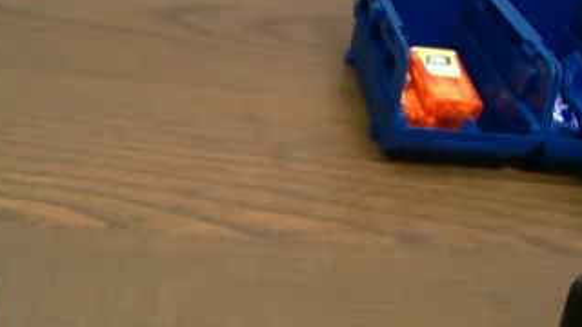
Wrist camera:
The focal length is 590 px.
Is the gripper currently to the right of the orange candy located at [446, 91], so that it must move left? No
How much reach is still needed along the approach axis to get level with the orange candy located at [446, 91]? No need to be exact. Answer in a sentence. The along-axis distance from the fingertips to the orange candy located at [446, 91] works out to 12 inches.
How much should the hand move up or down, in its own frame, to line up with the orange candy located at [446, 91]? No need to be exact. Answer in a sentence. The up/down offset of the orange candy located at [446, 91] from the tool axis, in the gripper's own frame, is 4 inches down.
